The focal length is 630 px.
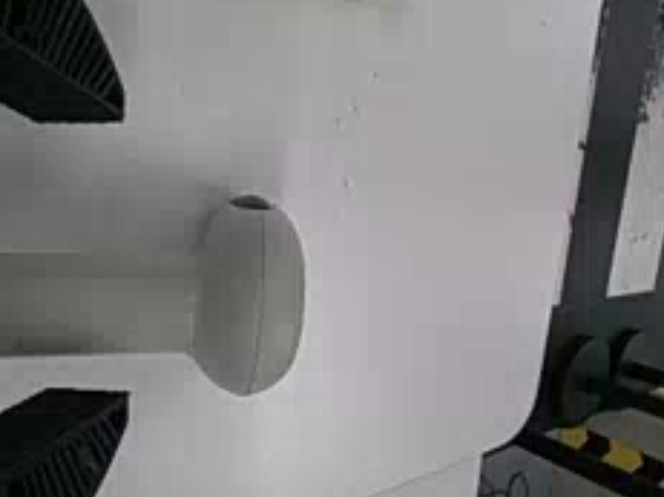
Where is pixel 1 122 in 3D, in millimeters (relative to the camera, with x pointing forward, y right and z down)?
(207, -109, -42)

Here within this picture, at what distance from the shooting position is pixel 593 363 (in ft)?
6.997

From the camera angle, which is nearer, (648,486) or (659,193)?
(648,486)

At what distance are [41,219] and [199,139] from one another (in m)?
0.068

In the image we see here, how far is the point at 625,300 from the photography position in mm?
2301

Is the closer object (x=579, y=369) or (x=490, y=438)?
(x=490, y=438)

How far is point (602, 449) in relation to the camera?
2.056 m

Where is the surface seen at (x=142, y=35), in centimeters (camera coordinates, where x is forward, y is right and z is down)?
(23.1, -7.0, -7.8)

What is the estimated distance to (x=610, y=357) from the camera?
230.5 centimetres

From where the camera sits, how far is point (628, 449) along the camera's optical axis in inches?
79.67

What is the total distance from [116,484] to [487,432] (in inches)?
10.45

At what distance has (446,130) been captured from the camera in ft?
1.138

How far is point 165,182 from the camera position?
24.7 centimetres

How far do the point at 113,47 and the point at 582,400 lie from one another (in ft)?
7.184

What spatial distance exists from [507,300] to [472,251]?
0.184 ft

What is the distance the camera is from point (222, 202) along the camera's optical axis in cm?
26.5

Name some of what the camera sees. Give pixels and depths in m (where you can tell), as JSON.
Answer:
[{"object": "white desk", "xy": [444, 199], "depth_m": 0.356}, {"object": "grey scanner", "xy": [251, 300]}]

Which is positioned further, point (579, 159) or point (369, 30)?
point (579, 159)
